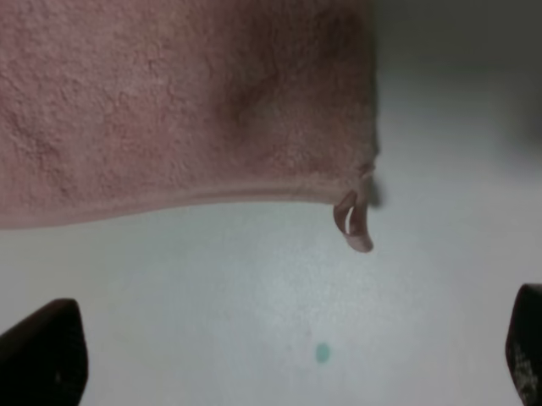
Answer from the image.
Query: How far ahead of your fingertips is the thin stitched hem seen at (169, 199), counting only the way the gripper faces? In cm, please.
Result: 7.3 centimeters
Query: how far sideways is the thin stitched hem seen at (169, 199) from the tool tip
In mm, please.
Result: Left: 42 millimeters
